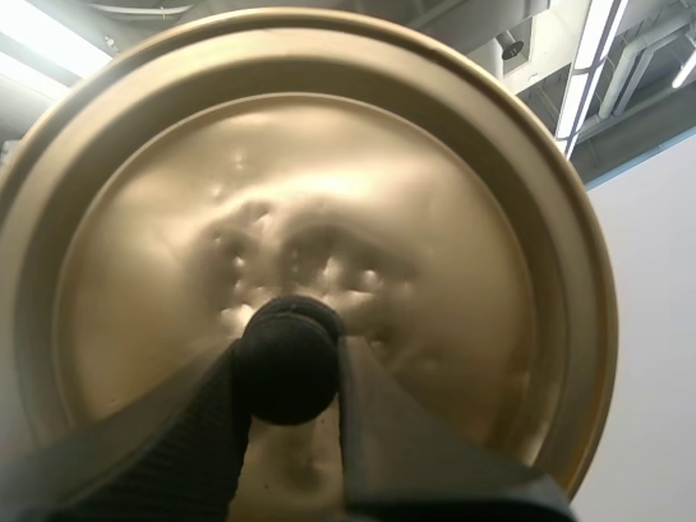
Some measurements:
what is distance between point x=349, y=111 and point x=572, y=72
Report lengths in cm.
It comes to 386 cm.
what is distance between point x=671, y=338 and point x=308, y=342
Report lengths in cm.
It comes to 47 cm.
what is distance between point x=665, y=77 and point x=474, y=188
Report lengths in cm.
It comes to 581 cm.
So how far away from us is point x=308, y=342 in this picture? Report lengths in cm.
That's 12 cm.
